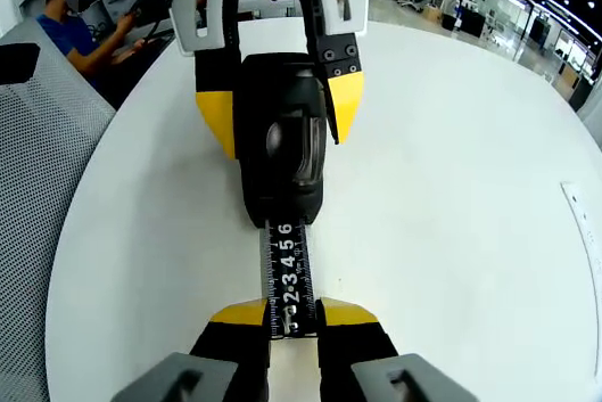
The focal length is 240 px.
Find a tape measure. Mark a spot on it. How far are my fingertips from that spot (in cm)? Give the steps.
Where the fingertips would meet: pixel (292, 298), depth ≈ 12.5 cm
Tape measure: pixel (291, 301), depth ≈ 11.1 cm
Forward = object depth − fingertip depth = 11.1 − 12.5 = -1.4 cm
Right of the fingertips ≈ -0.1 cm
Down from the fingertips ≈ -0.6 cm
Total distance = √(forward² + right² + down²) = √((-1.4)² + (-0.1)² + (-0.6)²) = 1.5 cm
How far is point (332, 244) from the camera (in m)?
0.144
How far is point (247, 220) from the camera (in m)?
0.155
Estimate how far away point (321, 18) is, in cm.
9.9
